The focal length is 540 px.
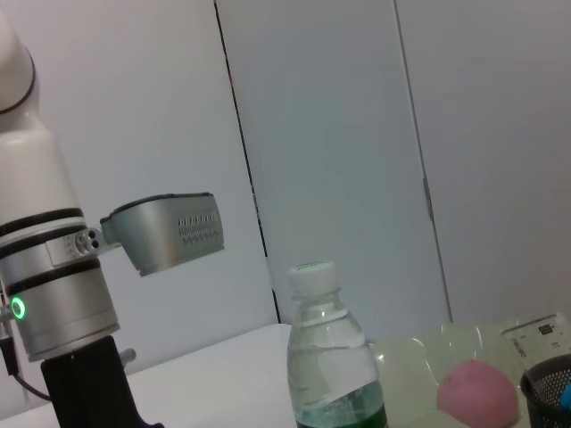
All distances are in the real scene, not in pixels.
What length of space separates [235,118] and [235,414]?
50.9 cm

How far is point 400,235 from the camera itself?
0.644 metres

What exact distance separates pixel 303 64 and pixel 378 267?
292 mm

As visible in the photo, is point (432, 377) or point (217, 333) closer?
point (432, 377)

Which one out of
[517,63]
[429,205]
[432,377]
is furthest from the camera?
[429,205]

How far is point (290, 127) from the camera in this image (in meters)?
0.795

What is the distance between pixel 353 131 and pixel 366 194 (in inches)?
3.19

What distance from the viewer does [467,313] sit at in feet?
1.914

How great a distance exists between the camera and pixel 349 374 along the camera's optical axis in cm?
33.7

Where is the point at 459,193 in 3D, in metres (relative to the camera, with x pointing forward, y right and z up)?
(0.557, 0.172, 0.022)

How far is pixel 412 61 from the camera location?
1.878ft

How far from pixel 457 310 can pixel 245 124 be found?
1.580 ft

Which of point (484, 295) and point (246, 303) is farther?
point (246, 303)

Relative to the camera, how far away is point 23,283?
0.348 m

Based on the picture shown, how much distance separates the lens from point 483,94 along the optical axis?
20.07 inches

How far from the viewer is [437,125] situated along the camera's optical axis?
562mm

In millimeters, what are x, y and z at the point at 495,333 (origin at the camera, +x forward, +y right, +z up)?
(537, 201, -116)
